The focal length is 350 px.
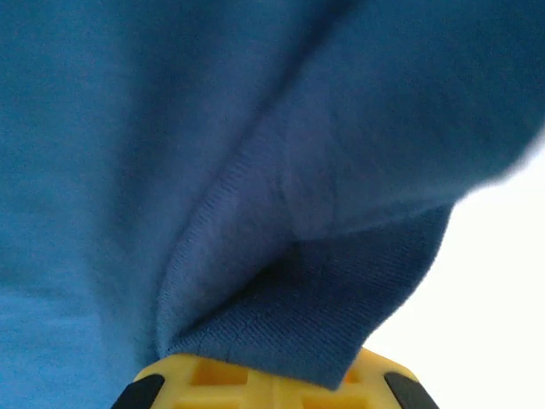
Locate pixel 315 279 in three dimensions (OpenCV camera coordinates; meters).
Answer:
(0.010, 0.017, 0.080)

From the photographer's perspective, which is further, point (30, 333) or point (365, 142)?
point (30, 333)

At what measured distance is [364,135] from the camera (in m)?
0.077

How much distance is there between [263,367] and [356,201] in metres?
0.040

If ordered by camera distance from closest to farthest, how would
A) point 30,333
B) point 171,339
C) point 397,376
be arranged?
1. point 397,376
2. point 171,339
3. point 30,333

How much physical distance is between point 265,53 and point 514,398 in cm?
15.1

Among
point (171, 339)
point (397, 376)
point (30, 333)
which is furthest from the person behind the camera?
point (30, 333)

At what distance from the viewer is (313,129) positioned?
76mm

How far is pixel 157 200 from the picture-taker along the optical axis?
0.091 meters

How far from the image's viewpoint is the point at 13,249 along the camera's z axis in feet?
0.322

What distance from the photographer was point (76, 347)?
0.120 meters

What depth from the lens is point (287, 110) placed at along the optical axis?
7.6 cm

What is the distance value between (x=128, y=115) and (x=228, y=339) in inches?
2.20

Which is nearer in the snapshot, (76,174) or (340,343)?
(340,343)

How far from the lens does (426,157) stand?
0.263 ft

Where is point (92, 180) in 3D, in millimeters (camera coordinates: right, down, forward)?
(-47, -6, 91)

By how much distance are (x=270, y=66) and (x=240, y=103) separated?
0.41 inches

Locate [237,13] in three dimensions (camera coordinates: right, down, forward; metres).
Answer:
(-0.007, -0.039, 0.071)

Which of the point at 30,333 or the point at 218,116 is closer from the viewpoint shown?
the point at 218,116

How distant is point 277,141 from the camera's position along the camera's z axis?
0.252 feet

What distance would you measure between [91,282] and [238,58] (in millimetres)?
82

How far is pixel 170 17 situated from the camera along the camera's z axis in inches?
2.79
